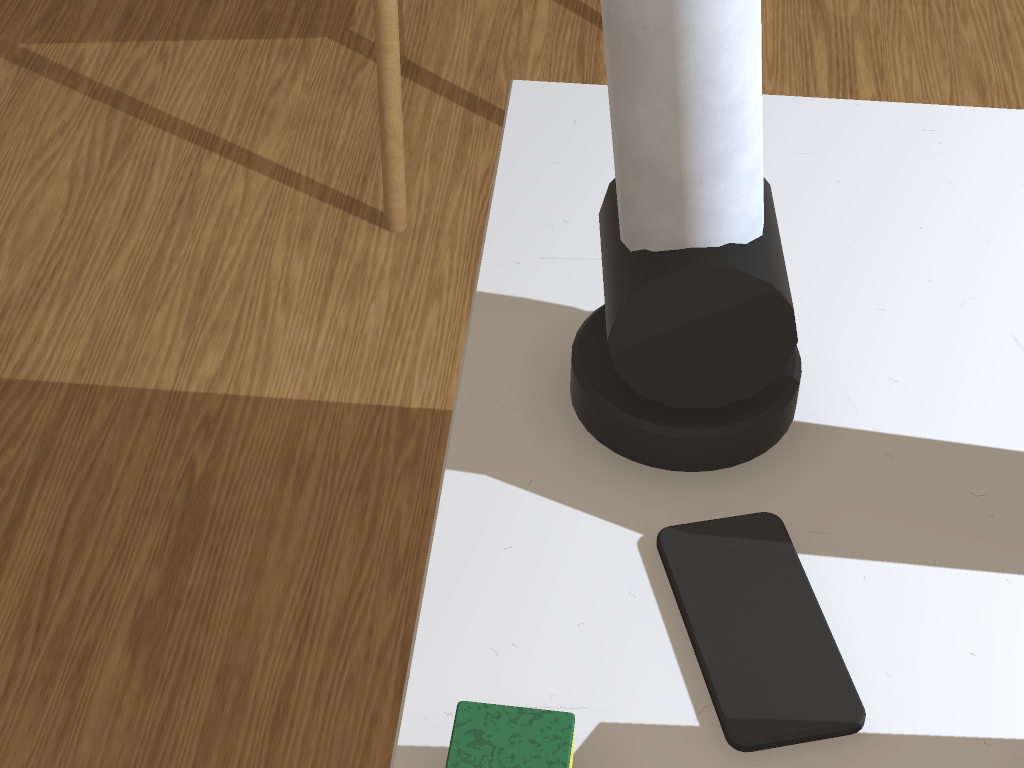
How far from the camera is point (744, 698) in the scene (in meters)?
0.900

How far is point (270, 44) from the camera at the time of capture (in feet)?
8.329

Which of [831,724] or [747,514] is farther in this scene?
[747,514]

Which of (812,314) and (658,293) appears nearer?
(658,293)

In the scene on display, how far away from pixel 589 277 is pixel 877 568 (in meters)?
0.294

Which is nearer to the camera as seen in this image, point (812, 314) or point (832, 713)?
point (832, 713)

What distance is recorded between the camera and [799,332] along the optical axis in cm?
112.1

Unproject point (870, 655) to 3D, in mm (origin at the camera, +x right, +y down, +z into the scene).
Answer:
(189, 143, 931)

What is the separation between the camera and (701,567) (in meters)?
0.964

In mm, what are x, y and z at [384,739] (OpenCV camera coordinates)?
(-119, 333, 1653)

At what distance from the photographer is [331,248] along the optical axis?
219.4 centimetres

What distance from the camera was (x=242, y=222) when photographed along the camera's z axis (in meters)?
2.231

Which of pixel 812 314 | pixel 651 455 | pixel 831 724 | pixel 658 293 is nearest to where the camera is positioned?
pixel 831 724

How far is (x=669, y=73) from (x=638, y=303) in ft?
0.444

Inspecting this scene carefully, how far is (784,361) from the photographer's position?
98.2cm

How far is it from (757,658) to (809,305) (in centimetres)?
30.2

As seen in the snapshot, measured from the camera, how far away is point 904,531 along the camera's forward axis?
996 mm

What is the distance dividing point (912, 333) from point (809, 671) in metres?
0.294

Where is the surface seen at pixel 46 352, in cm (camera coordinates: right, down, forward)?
(-54.0, -3.7, 204.8)

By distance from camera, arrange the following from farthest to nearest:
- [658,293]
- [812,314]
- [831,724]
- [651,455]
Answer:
[812,314], [651,455], [658,293], [831,724]

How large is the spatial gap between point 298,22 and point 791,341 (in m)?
1.752

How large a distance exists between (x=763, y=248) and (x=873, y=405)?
161mm

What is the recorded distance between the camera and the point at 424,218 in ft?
7.349
